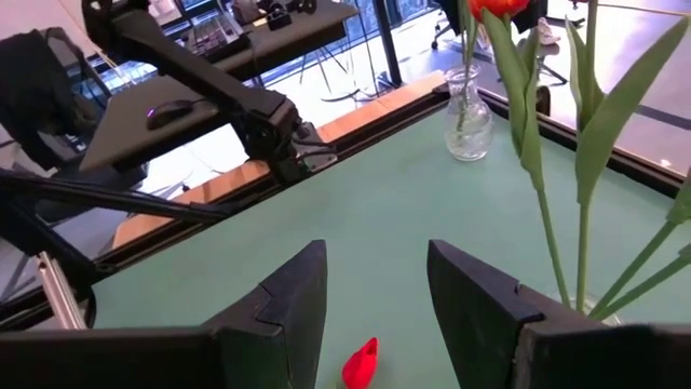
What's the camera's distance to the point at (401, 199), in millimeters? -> 513
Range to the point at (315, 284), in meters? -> 0.078
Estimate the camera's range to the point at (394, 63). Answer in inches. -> 106.4
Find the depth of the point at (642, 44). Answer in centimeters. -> 220.7
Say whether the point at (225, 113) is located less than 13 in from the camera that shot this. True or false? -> False.
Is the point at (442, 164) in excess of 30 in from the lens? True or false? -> False.
